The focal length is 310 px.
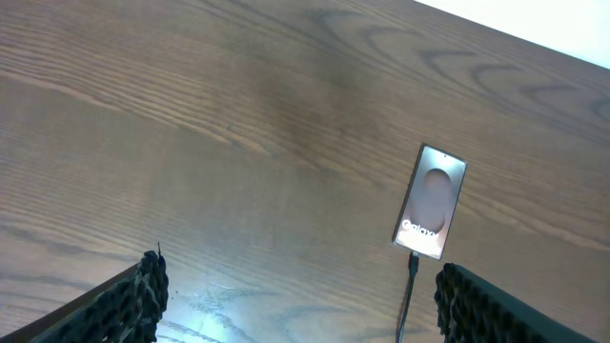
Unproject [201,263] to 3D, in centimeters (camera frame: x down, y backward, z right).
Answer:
(12.3, -41.6, -14.2)

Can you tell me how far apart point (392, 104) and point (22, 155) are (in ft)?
1.76

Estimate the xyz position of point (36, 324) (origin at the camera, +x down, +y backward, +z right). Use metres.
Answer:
(0.030, -0.060, -0.053)

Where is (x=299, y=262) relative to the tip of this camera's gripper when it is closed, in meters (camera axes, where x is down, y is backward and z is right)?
(0.093, -0.338, -0.010)

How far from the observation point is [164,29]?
476 mm

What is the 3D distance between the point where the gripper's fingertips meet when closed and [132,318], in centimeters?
4.9

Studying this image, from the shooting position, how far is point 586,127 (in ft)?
1.79

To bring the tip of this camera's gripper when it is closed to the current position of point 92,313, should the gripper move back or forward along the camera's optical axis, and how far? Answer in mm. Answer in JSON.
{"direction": "back", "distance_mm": 27}

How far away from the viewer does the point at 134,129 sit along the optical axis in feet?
1.44

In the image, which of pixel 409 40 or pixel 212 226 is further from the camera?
pixel 409 40

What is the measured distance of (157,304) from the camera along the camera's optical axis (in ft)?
0.31

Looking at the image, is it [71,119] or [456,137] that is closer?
[71,119]

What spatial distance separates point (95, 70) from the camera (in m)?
0.45

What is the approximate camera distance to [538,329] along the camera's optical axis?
0.212 feet

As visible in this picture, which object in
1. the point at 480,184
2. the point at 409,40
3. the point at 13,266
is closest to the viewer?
the point at 13,266

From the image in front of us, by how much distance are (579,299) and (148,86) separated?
73.6 centimetres

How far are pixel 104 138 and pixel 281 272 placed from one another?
0.31 m

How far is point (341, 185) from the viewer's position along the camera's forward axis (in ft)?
1.52

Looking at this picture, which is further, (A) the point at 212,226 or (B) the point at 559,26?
(B) the point at 559,26

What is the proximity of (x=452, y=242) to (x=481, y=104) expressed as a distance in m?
0.24

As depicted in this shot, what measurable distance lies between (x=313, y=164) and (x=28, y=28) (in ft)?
1.51

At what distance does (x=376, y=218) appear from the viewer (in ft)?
1.51

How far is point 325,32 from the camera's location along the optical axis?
513mm

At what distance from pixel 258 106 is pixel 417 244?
315mm

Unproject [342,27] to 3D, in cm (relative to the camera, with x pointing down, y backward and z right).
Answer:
(-24.4, -51.9, 5.9)

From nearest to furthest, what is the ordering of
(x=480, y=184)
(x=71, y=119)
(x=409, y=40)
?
(x=71, y=119), (x=480, y=184), (x=409, y=40)

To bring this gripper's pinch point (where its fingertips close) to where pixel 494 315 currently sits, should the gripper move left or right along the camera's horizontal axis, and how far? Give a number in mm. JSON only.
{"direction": "right", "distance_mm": 48}
